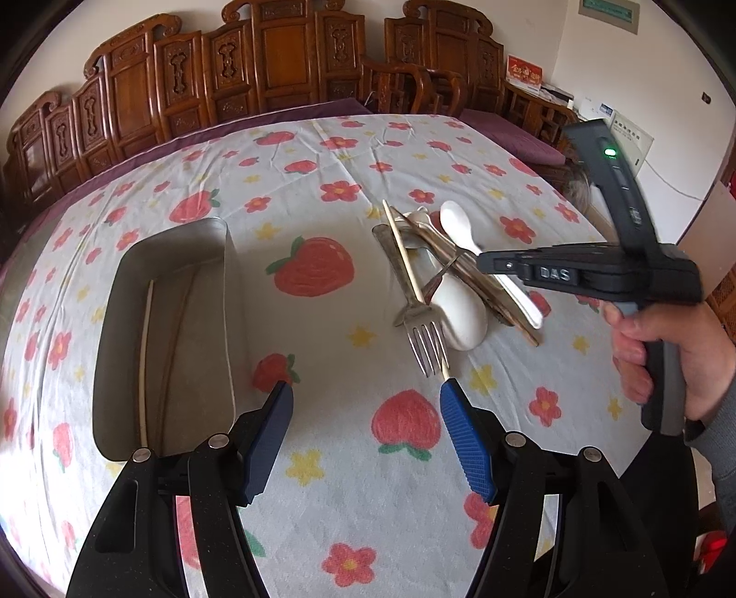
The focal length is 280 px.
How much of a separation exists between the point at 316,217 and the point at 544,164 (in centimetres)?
106.1

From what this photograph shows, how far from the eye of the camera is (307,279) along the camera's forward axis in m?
0.258

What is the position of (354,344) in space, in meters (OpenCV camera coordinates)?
(-0.010, 0.025, 0.224)

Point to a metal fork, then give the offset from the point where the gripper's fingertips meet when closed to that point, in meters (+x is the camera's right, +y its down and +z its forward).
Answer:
(426, 338), offset (0.048, -0.014, 0.094)

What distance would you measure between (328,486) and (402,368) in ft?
0.340

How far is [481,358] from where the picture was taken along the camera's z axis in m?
0.222

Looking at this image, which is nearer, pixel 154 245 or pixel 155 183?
pixel 154 245

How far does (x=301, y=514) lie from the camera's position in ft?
0.487

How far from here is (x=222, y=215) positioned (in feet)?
1.026

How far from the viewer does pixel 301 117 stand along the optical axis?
2.739 feet

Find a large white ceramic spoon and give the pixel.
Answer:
(460, 309)

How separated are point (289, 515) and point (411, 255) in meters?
0.255

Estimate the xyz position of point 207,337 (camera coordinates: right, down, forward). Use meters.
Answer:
(-0.138, 0.021, 0.216)

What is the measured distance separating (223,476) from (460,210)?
32.7cm

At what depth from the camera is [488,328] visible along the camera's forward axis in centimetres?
24.0

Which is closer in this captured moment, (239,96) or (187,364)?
(187,364)

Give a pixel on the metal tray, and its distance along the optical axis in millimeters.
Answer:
(166, 322), 219 millimeters

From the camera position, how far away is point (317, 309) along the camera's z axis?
9.47 inches

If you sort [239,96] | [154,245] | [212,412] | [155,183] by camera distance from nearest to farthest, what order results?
1. [212,412]
2. [154,245]
3. [155,183]
4. [239,96]

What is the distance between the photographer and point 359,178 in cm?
37.0
